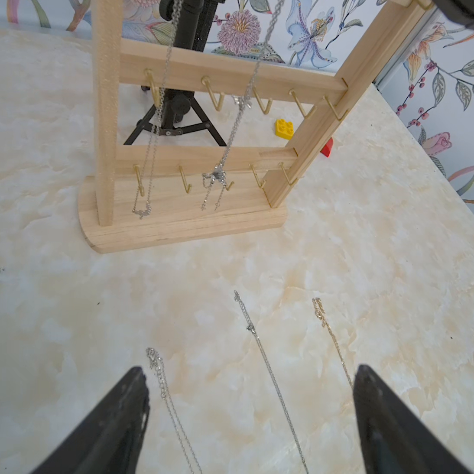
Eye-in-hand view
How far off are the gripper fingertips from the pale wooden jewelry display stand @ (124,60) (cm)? 18.5
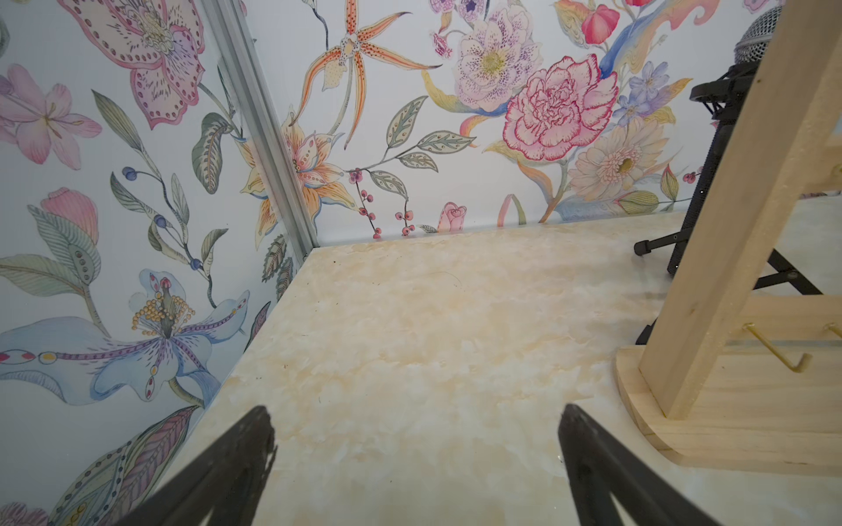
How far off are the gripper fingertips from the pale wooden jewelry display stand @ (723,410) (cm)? 24.7
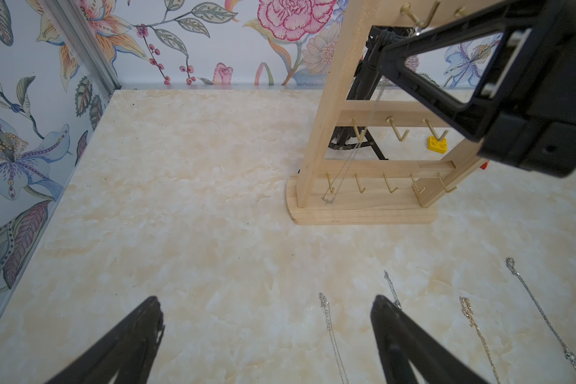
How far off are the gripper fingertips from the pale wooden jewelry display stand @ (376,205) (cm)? 31.7
